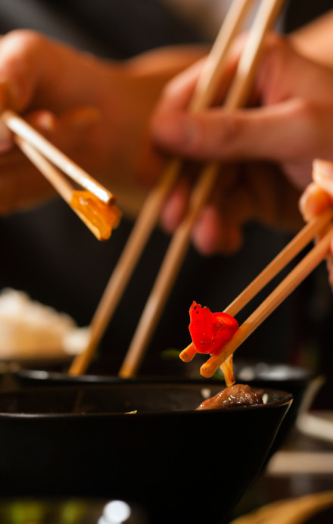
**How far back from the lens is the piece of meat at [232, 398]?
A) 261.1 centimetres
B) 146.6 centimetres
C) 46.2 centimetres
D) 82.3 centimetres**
C)

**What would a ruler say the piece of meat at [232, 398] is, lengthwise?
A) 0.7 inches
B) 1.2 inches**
B)

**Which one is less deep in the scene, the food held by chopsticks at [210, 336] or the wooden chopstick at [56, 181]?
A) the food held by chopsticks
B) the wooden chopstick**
A)

